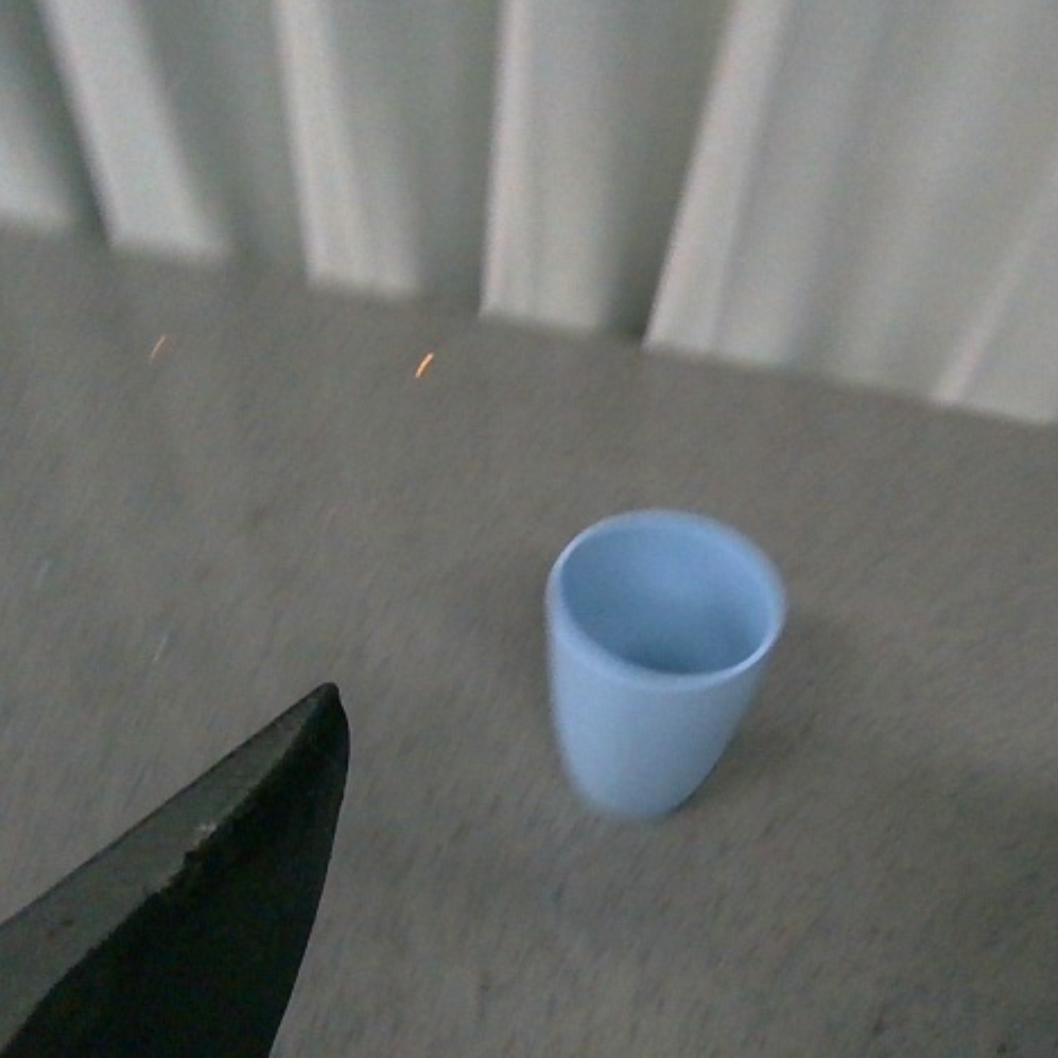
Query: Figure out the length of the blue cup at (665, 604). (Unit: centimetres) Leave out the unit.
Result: 11.4
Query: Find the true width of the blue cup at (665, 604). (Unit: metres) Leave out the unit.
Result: 0.072
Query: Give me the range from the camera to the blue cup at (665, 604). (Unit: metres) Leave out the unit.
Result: 0.355
